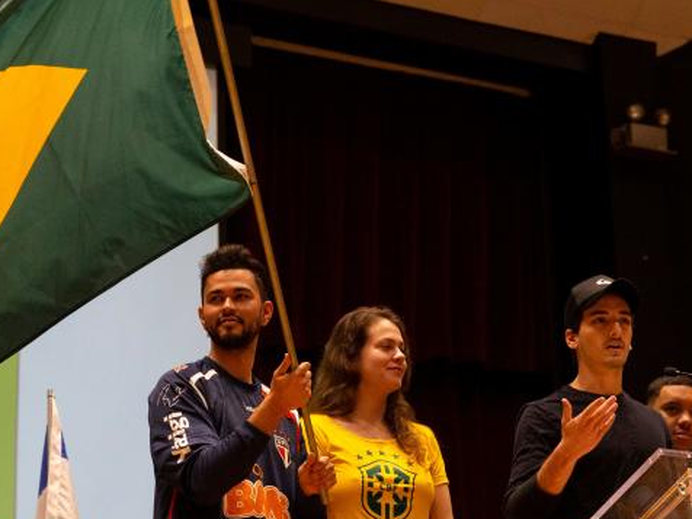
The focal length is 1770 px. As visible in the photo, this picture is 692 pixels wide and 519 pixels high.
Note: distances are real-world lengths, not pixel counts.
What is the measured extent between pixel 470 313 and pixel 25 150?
5166 mm

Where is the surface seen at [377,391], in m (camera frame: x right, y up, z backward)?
(0.07, -0.30, -3.99)

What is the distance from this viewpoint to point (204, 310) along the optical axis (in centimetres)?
363

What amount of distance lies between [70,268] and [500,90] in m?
5.61

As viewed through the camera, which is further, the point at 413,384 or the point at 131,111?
the point at 413,384

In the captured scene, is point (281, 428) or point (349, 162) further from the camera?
point (349, 162)

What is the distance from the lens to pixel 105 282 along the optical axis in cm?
310

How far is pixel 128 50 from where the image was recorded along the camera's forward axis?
328 centimetres

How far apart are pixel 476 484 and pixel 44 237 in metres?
5.22

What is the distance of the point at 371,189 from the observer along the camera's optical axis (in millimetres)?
8137

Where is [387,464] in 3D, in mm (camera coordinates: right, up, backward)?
(90, -444, -3848)

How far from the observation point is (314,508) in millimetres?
3555

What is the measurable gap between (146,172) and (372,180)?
5.02 m

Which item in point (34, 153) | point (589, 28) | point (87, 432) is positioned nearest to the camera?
point (34, 153)

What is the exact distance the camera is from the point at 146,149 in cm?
318

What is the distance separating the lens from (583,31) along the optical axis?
8085mm

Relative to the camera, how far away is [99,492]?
629cm

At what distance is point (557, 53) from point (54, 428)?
4023 mm

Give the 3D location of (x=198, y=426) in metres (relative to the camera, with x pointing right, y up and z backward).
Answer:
(-0.29, -0.33, -3.46)

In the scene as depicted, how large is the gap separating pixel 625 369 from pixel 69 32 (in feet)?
15.6

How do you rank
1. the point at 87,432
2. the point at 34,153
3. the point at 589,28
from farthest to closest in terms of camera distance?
the point at 589,28 > the point at 87,432 > the point at 34,153

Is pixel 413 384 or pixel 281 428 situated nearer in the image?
pixel 281 428

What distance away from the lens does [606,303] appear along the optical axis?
3910mm
